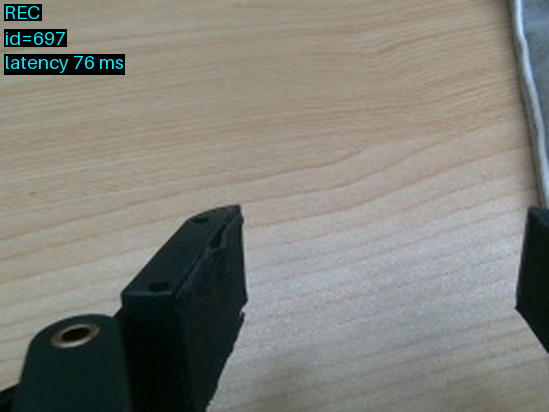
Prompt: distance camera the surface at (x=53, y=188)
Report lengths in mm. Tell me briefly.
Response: That's 165mm.

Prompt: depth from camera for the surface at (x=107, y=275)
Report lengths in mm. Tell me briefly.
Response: Roughly 144mm from the viewpoint.

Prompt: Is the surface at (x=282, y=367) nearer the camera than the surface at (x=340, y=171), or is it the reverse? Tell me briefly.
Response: That's the surface at (x=282, y=367).

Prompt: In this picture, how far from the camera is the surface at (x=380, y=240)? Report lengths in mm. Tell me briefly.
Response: 137mm, roughly.

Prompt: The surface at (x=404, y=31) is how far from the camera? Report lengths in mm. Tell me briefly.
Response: It's roughly 189mm from the lens.

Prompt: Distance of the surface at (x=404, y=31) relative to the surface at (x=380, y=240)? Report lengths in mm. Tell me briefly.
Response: About 100mm, straight-line.

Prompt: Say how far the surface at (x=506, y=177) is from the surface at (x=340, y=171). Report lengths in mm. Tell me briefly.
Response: Around 53mm.

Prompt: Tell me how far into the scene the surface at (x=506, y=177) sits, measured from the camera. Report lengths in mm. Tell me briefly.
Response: Looks like 143mm.

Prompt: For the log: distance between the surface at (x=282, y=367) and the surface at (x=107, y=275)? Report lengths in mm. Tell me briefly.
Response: Best guess: 59mm.

